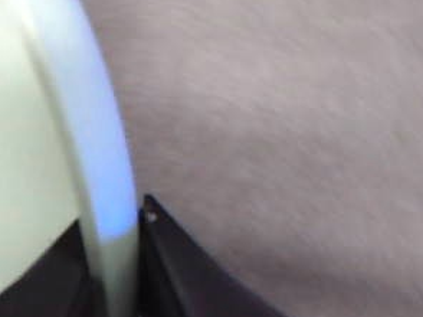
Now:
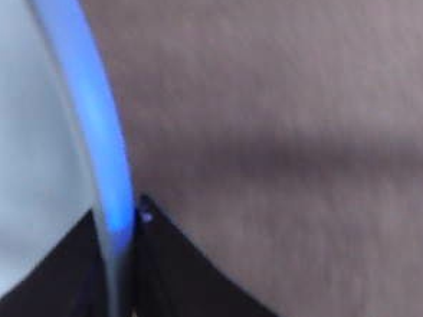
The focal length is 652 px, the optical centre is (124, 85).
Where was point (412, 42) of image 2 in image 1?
out of view
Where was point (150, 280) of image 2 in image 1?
on the gripper
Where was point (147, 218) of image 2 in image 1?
on the gripper
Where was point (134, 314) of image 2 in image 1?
on the gripper
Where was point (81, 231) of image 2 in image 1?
on the gripper
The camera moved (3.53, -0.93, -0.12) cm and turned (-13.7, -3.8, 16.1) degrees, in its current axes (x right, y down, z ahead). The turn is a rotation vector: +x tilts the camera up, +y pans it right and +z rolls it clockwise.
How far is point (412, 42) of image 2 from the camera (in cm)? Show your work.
In image 1: out of view, so can't triangulate
Estimated depth ≈ 23.4 cm
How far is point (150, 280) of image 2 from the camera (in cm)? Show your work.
In image 1: it moves with the camera, so can't triangulate
Estimated depth ≈ 9.8 cm
